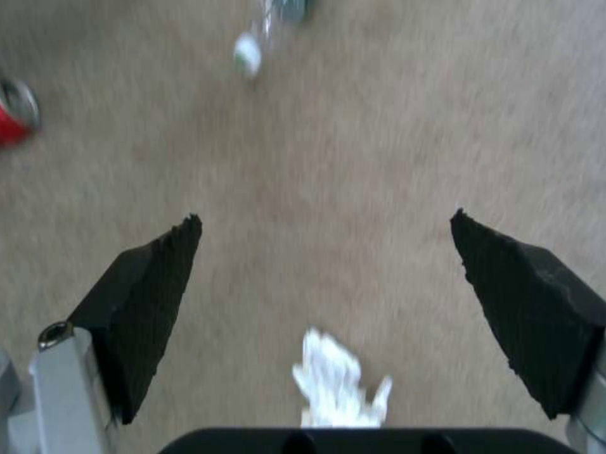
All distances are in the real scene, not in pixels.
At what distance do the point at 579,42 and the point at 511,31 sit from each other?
8.7cm

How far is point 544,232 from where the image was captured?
1.154 ft

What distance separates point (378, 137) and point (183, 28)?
30.6cm

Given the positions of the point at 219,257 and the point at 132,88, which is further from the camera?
the point at 132,88

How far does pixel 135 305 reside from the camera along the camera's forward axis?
0.081m

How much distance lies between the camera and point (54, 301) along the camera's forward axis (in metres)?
0.346

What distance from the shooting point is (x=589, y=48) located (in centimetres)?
41.7

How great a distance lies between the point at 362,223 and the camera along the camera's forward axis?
14.24 inches

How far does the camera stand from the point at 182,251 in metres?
0.110

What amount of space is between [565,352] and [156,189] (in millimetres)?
396

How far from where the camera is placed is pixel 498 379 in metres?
0.314

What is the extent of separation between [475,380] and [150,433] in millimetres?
332

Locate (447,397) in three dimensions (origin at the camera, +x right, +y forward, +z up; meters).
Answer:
(0.146, 0.311, -0.129)

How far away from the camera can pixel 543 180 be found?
36.9cm

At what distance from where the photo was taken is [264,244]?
358 millimetres

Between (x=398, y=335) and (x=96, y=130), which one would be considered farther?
(x=96, y=130)

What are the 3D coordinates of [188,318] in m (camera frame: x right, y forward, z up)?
(-0.126, 0.339, -0.075)

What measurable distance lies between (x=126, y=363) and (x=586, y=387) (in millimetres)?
109

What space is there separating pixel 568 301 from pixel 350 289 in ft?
0.892

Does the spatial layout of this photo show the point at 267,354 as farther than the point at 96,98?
No

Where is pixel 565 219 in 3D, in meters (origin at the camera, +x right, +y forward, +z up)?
(0.302, 0.354, 0.007)
